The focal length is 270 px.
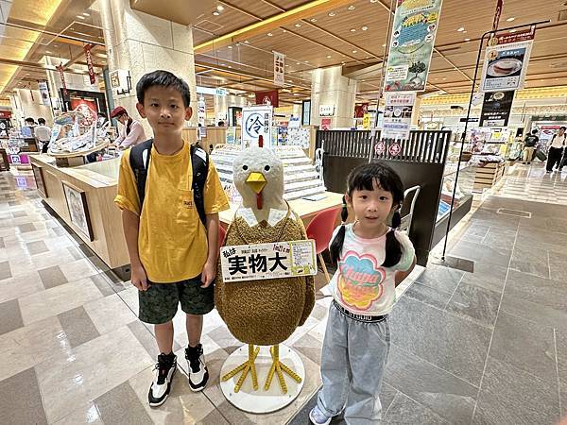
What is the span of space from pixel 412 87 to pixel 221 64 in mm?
8377

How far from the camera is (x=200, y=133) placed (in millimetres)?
6324

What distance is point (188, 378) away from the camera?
5.41 feet

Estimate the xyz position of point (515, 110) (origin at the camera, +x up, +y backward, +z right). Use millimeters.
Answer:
(6127, -16562, 13993)

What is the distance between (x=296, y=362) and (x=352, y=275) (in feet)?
3.03

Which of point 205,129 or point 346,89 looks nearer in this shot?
point 205,129

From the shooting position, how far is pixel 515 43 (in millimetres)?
2523

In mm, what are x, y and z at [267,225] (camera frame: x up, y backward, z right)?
(-55, -1189, -68)

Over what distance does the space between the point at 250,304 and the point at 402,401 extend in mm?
1067

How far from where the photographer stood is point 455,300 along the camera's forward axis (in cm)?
248

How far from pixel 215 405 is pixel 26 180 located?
9.50 m

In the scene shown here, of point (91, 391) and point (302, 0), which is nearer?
point (91, 391)

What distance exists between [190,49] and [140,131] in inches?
86.3

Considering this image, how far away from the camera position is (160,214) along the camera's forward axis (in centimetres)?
122

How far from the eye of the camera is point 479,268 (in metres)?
3.10

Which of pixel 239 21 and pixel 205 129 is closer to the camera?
pixel 239 21

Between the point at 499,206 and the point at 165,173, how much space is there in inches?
274

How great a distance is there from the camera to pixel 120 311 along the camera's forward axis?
228cm

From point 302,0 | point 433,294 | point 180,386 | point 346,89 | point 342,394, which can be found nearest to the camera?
point 342,394

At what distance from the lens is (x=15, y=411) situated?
1.46 meters

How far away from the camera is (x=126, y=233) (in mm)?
1275

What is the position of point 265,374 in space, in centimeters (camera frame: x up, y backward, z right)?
(-98, -166, -11)

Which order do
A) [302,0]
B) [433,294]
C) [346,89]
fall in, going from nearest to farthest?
1. [433,294]
2. [302,0]
3. [346,89]
